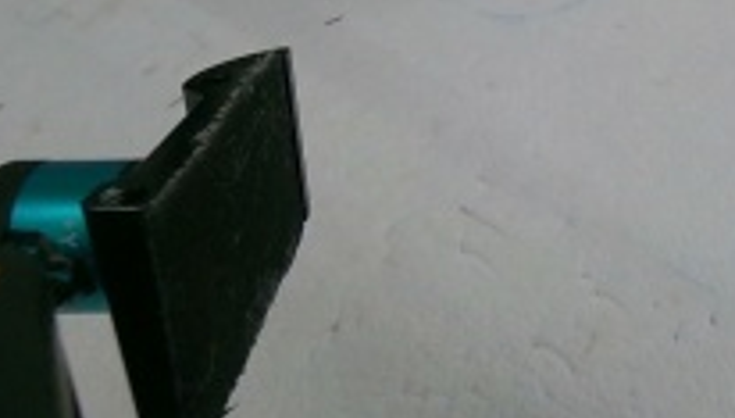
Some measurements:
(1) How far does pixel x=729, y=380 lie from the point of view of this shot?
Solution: Looks like 16.5 cm.
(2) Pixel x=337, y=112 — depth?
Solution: 21.4 cm or so.
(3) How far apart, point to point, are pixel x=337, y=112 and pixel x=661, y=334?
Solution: 10.2 cm or so.
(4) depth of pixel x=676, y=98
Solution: 21.1 cm.
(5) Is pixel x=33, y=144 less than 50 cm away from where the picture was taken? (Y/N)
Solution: Y
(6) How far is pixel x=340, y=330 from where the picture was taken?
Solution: Close to 17.9 cm.
